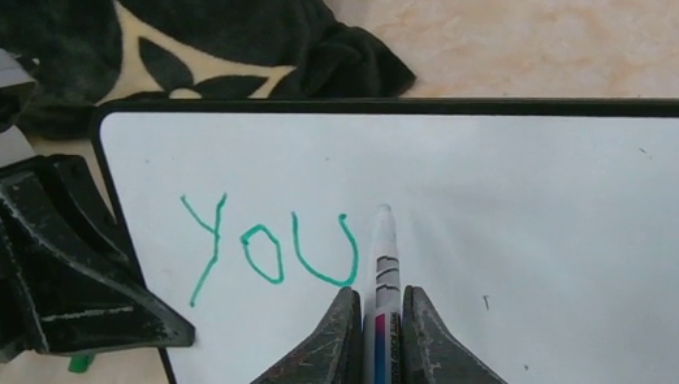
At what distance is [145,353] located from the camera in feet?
1.368

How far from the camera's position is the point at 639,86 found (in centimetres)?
40.5

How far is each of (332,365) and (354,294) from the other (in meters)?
0.046

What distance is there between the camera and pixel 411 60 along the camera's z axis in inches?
19.22

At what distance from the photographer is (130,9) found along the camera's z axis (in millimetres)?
428

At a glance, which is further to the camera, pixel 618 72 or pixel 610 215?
pixel 618 72

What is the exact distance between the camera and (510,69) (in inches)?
17.76

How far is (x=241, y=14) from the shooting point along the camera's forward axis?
45.2cm

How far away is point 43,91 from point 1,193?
0.202 meters

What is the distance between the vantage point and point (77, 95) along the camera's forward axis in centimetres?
46.6

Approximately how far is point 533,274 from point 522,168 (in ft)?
0.142

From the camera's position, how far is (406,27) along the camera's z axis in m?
0.511

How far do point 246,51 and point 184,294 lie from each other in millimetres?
225

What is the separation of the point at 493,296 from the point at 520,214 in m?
0.039

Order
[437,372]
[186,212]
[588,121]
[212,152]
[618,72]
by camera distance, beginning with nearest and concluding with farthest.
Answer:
[437,372], [588,121], [212,152], [186,212], [618,72]

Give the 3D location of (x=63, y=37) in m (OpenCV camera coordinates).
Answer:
(-0.197, -0.111, 0.434)

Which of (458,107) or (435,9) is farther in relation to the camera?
(435,9)

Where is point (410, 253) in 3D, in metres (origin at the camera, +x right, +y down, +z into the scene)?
(0.030, 0.025, 0.230)

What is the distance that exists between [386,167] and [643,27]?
13.14 inches

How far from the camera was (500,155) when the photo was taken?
0.198 meters

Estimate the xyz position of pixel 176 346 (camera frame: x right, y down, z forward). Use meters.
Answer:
(-0.088, 0.085, 0.315)

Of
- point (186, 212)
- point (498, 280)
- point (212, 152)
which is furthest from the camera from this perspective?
point (186, 212)

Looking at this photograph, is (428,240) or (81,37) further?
(81,37)
